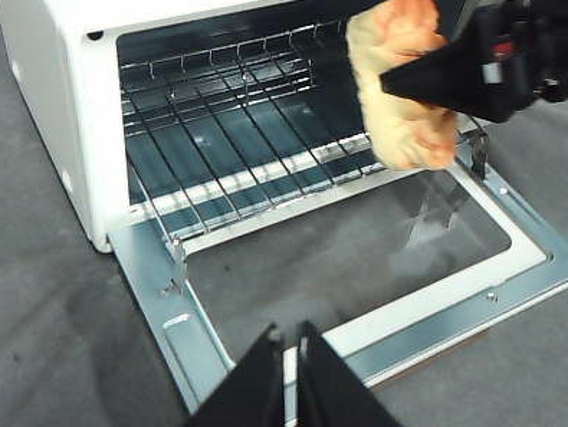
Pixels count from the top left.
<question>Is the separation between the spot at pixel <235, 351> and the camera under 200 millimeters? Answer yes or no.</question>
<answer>No.</answer>
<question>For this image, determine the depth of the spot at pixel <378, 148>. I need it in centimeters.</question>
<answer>Approximately 42.6 centimeters.</answer>
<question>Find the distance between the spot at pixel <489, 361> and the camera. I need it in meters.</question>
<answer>That's 0.443 meters.</answer>
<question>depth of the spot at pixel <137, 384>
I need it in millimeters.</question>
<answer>Roughly 401 millimeters from the viewpoint.</answer>
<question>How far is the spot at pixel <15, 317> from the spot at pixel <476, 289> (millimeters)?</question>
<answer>approx 297 millimeters</answer>
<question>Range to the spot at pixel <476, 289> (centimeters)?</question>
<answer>It's 43.1 centimeters away.</answer>
